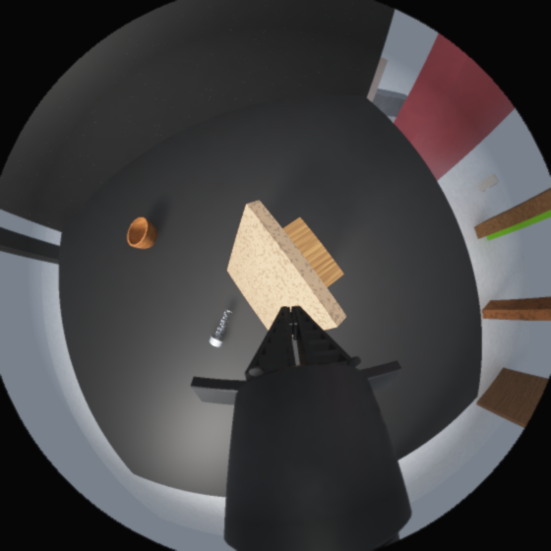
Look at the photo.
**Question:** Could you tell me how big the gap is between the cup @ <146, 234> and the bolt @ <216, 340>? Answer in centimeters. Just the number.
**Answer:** 21.1

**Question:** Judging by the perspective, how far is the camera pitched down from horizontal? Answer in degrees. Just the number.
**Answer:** 83

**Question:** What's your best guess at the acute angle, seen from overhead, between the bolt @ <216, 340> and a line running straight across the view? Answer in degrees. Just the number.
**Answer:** 66

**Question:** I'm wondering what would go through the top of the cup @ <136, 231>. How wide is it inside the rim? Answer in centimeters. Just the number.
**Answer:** 5.5

